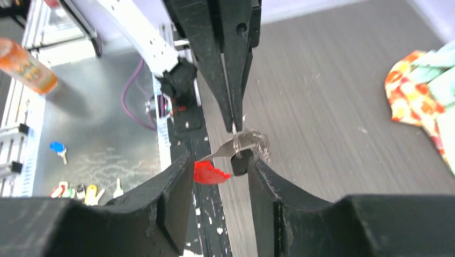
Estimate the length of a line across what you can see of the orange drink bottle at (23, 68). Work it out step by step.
True size: about 7.7 cm
Opposite edges: (15, 79), (33, 56)
Size in the image = sqrt((33 - 15)^2 + (79 - 56)^2) = 29 px
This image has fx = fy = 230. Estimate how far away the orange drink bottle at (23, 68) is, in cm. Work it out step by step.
Distance = focal length * true size / size in the image = 230 * 7.7 / 29 = 61.1 cm
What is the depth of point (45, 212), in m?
0.033
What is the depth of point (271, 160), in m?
0.554
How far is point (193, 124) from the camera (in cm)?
60.6
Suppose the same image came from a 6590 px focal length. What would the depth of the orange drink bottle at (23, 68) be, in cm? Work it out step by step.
Distance = focal length * true size / size in the image = 6590 * 7.7 / 29 = 1749.8 cm
